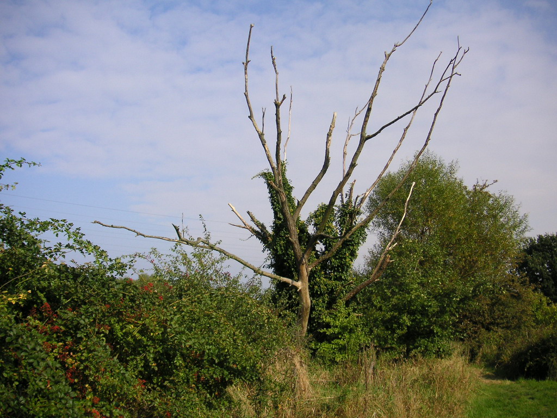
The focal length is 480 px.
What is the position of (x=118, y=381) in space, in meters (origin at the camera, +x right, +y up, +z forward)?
(-1.38, -1.49, 4.12)

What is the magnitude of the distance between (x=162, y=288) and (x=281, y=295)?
6105 millimetres

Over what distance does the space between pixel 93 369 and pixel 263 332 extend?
2654 mm

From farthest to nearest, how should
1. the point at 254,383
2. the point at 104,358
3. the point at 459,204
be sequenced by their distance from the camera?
the point at 459,204, the point at 254,383, the point at 104,358

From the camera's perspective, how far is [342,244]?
14352 mm

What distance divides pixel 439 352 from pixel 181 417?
11.0 m

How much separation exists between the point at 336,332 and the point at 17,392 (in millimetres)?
10374

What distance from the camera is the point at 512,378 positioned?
1368 cm

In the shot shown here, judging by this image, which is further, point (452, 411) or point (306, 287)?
point (306, 287)

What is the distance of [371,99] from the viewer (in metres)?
11.6

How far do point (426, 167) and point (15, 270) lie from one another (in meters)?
23.6

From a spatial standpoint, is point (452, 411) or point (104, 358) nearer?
point (104, 358)

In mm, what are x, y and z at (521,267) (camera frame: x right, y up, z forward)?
(16691, -4019, 32750)

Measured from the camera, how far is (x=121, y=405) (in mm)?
4250

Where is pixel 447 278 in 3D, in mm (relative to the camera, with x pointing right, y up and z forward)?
(5325, -2204, 15023)

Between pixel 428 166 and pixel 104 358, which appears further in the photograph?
pixel 428 166

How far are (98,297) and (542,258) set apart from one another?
3438 cm

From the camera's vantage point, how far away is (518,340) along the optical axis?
49.3 feet

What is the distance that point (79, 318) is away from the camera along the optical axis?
4.38 m

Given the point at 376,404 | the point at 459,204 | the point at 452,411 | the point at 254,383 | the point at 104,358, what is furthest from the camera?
the point at 459,204

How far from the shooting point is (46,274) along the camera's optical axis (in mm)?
4496

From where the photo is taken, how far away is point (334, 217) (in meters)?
14.7

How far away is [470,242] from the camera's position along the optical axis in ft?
75.3
